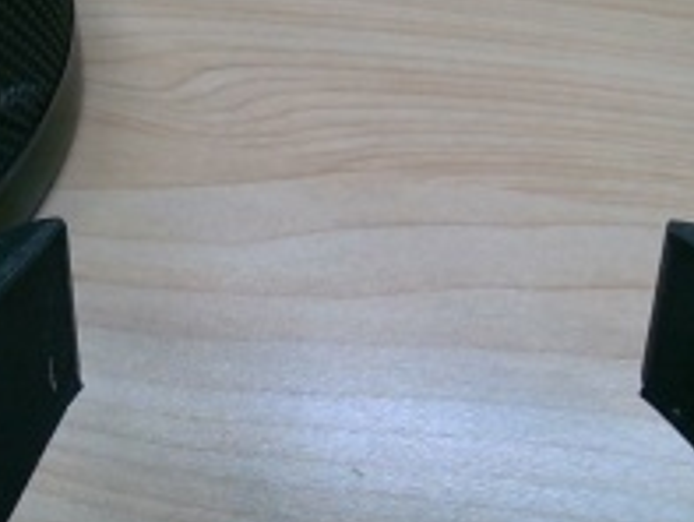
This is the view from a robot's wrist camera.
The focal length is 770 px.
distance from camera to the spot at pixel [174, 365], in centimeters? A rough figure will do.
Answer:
14 centimeters.
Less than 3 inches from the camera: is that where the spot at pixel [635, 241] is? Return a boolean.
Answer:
False
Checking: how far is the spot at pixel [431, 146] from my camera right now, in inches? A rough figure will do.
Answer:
7 inches.
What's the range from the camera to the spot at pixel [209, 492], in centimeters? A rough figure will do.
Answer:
13 centimeters.
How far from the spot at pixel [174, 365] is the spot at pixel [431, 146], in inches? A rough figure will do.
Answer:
3 inches.
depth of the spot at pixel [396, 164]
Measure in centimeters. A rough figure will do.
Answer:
17 centimeters.
